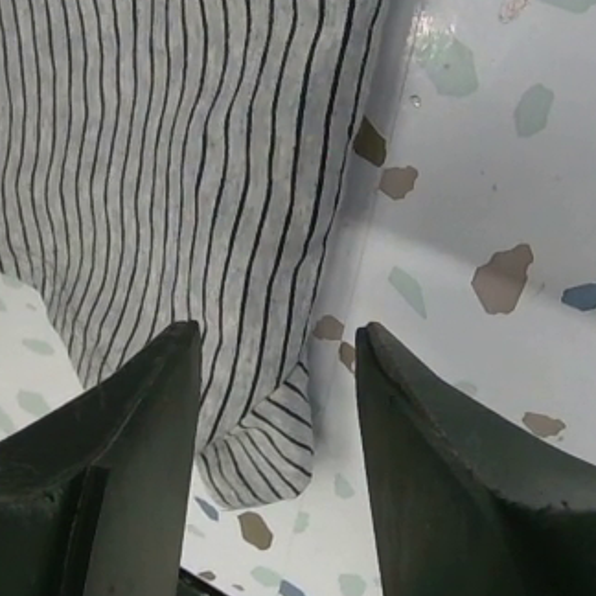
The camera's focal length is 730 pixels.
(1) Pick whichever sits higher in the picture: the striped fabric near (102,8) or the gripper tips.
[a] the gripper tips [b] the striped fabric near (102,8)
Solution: b
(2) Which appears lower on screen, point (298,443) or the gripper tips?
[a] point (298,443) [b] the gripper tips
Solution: a
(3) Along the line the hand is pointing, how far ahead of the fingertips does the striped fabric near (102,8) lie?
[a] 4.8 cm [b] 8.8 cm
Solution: b
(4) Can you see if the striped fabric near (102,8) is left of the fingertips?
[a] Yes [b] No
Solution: a
